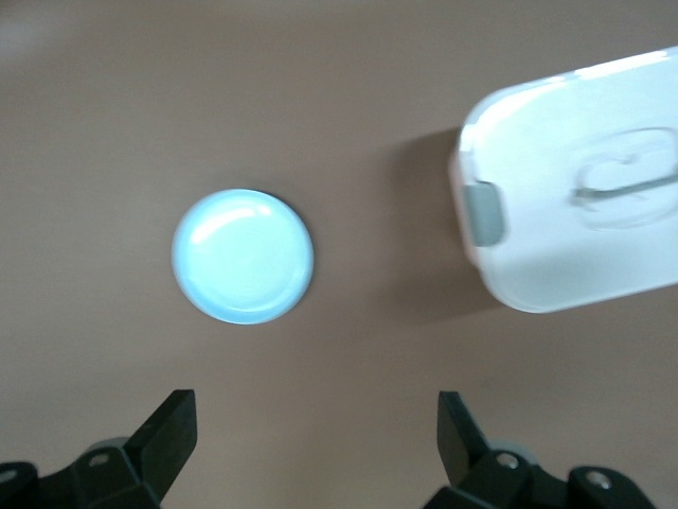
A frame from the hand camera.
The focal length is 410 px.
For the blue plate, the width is 194 millimetres.
